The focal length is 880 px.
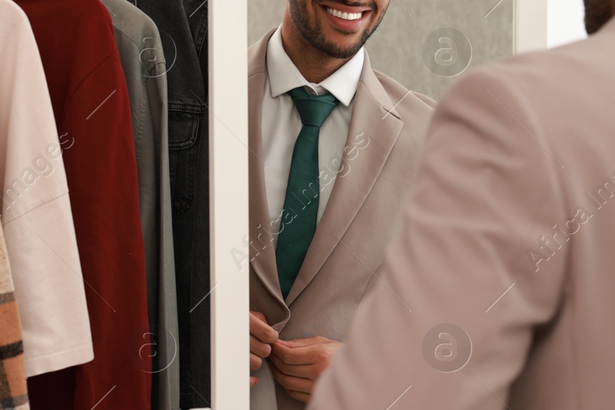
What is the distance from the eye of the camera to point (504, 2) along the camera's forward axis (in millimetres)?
1034

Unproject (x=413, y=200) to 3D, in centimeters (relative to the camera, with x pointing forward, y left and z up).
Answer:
(61, -7, 0)

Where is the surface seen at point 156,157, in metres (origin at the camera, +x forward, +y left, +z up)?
(1.18, 0.20, 0.06)

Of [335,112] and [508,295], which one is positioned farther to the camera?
[335,112]

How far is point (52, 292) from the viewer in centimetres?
103

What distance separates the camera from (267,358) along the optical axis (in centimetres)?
102

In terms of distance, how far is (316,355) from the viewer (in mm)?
984

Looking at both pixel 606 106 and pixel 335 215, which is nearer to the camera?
pixel 606 106

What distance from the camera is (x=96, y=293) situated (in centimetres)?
110

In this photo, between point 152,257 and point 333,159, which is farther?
point 152,257

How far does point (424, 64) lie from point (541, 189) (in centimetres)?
45

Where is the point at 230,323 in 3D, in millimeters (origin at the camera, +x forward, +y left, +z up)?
(995, 87, -134)

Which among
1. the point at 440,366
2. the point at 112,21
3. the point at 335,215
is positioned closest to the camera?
the point at 440,366

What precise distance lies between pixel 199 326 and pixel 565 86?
0.73m

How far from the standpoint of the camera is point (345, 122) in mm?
988

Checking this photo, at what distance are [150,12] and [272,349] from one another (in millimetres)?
554

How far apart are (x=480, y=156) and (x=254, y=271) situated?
457 mm

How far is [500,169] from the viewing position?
1.93 feet

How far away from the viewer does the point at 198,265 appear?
47.8 inches

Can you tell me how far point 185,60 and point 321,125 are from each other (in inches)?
13.8

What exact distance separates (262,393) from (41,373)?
0.27 meters

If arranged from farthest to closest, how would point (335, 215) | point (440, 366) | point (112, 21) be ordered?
point (112, 21) → point (335, 215) → point (440, 366)

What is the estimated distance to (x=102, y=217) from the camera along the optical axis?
1.10 metres
